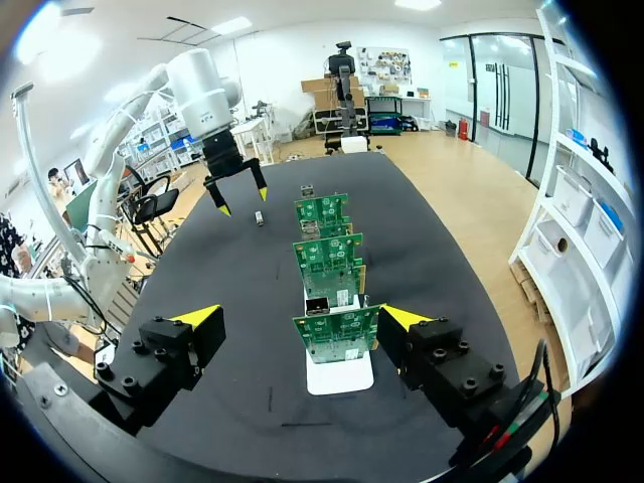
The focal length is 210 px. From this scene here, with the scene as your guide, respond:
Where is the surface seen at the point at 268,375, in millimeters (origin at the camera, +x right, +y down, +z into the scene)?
(-52, 180, 226)

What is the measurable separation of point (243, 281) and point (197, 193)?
2807mm

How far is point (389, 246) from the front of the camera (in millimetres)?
370

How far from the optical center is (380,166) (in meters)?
0.635

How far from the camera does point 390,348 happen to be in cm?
8.8

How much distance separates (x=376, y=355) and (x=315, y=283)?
124 mm

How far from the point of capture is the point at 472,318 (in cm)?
22.2

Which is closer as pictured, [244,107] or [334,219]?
[334,219]

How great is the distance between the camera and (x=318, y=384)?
0.676 feet

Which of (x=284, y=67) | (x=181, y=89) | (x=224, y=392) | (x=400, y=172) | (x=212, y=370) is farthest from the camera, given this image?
(x=284, y=67)

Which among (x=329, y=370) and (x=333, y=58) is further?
(x=333, y=58)

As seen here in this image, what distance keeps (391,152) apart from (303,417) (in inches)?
118.27

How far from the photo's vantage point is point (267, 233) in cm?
45.8

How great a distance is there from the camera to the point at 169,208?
1.479 metres

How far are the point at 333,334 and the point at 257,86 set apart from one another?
4.032 meters

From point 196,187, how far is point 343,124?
228.1cm

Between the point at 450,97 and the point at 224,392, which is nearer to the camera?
the point at 224,392

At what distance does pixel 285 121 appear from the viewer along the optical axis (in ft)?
11.228

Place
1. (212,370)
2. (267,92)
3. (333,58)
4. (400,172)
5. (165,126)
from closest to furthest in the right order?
(212,370) < (400,172) < (333,58) < (267,92) < (165,126)

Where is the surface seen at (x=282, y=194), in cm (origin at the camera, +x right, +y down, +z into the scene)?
(-7.5, -11.3, 58.3)

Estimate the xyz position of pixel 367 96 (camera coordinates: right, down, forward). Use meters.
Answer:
(1.072, -2.557, 3.191)

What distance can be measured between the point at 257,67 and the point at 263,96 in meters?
0.577

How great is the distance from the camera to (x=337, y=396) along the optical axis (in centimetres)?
19.3
